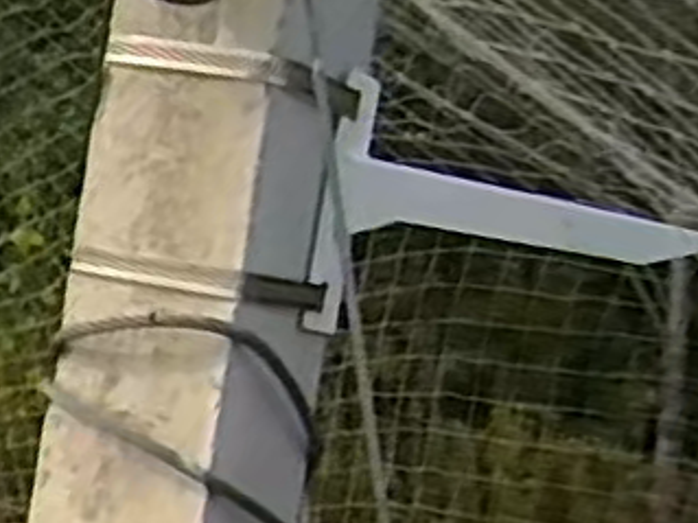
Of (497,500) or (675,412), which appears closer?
(675,412)

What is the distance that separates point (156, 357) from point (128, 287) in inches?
1.36

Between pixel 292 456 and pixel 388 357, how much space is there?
16.8cm

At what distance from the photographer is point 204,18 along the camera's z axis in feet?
1.82

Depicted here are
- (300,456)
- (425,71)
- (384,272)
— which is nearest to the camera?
(300,456)

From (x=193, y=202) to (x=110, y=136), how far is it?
54 mm

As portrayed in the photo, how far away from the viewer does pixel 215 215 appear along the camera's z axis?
539mm

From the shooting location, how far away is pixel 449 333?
735mm

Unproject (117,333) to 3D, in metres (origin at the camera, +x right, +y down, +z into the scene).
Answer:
(-0.099, 0.031, 0.558)

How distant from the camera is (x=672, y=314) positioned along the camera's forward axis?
674 millimetres

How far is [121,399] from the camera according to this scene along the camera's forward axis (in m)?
0.56

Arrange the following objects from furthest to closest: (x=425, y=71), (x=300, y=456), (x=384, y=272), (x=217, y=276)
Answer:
(x=384, y=272), (x=425, y=71), (x=300, y=456), (x=217, y=276)

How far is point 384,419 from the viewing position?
754 mm

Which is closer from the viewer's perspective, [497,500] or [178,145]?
[178,145]

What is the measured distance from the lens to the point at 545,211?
0.65 m

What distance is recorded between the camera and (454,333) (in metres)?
0.73

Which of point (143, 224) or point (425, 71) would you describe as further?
point (425, 71)

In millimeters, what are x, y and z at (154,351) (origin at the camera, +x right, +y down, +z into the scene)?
(-81, 38, 549)

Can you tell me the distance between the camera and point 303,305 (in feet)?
1.89

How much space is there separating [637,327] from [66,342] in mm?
294

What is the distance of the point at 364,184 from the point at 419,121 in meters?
0.12

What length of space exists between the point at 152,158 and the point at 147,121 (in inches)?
0.66

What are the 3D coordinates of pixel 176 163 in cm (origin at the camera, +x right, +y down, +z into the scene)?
(-7.3, -4.2, 55.4)
